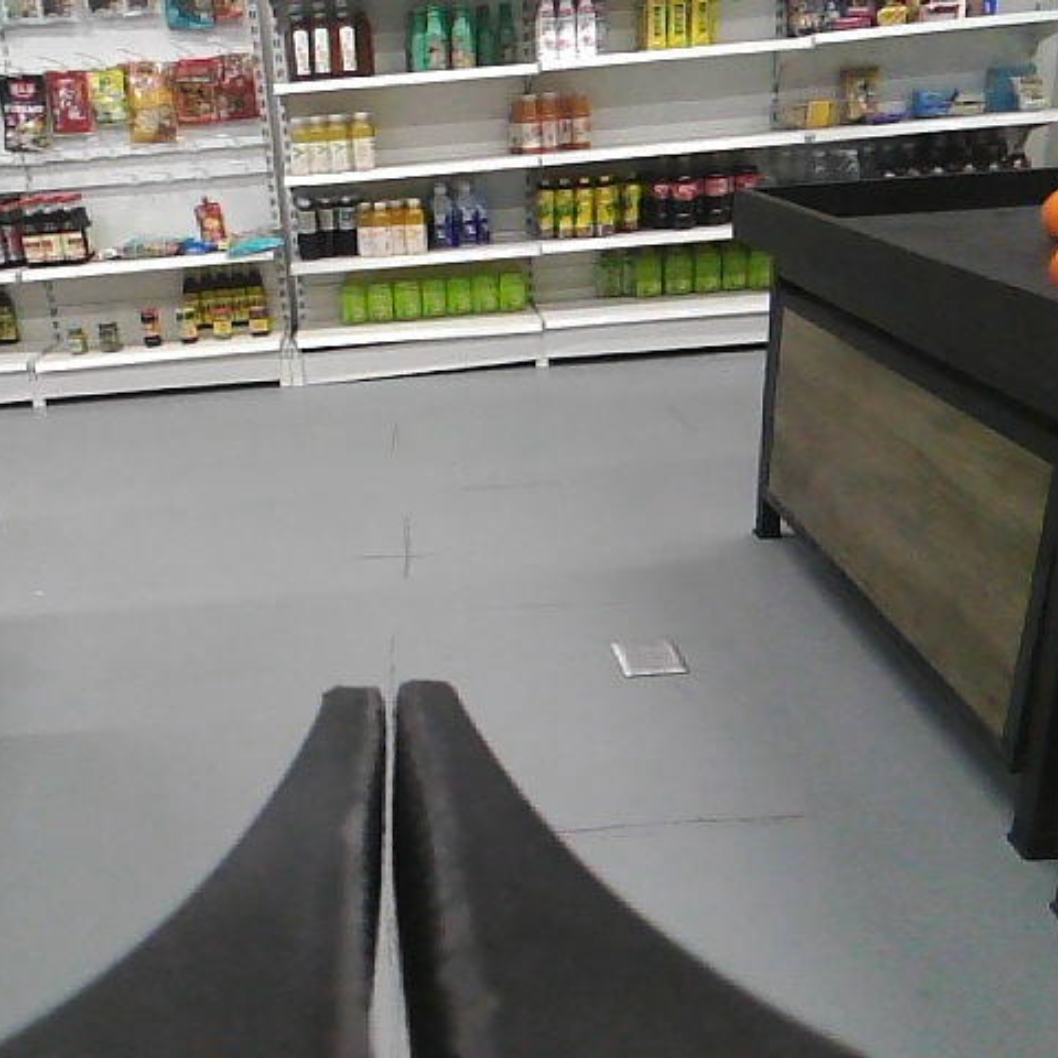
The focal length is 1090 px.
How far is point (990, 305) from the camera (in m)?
1.302
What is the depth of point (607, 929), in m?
0.073
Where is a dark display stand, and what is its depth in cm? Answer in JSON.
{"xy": [909, 483], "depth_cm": 167.7}
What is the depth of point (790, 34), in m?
3.814
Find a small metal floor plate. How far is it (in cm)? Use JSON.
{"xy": [644, 657], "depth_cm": 198.8}
